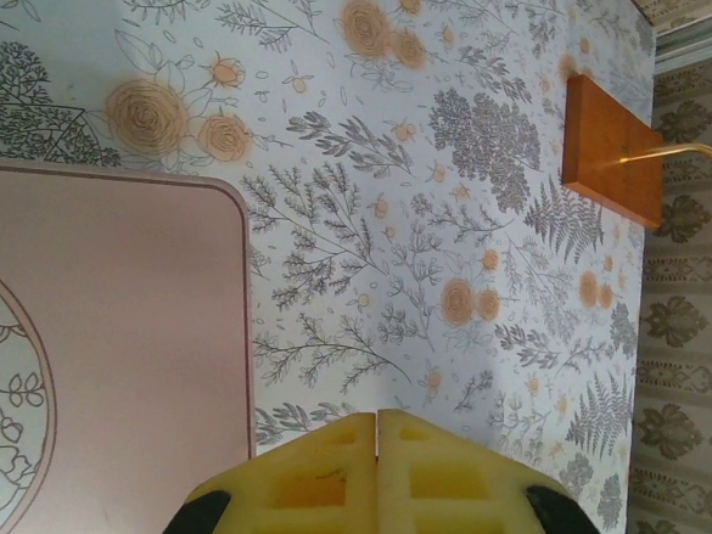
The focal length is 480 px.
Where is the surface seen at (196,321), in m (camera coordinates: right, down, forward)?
(-0.059, 0.020, 0.177)

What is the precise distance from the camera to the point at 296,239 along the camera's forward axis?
0.30m

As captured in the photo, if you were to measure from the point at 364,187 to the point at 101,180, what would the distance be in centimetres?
19.9

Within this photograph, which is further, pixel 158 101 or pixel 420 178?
pixel 420 178

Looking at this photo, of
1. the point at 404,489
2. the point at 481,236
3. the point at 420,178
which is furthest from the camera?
the point at 481,236

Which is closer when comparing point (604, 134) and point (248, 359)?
point (248, 359)

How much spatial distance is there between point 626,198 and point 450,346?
323mm

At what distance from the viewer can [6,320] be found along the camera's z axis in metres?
0.14

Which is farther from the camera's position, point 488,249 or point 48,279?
point 488,249

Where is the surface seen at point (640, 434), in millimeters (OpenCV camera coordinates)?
(376, 222, 611)

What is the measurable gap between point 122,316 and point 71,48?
0.15 meters

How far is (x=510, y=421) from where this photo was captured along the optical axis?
427mm

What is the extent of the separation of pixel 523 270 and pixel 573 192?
0.420 feet

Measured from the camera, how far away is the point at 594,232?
53.0cm

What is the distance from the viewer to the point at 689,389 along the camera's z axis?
1.902ft

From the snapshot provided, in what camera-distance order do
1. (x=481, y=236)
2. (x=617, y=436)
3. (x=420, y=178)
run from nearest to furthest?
(x=420, y=178) < (x=481, y=236) < (x=617, y=436)

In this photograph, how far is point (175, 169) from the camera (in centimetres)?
25.8

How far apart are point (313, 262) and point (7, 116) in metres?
0.17

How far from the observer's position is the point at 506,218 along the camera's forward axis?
0.43 metres

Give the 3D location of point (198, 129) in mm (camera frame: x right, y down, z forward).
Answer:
(-88, -77, 266)

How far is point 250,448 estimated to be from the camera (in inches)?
7.43

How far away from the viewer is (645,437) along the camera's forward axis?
1.990 ft

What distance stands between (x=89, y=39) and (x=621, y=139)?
53.6cm
